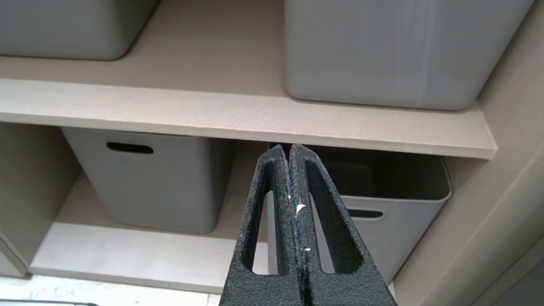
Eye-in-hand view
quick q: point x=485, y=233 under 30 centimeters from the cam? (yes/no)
no
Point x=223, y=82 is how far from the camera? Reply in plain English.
The distance between the lens and point x=223, y=82 is 48 centimeters.
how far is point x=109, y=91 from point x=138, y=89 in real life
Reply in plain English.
The 3D distance between point x=138, y=89 and point x=109, y=91 comes to 4 centimeters.
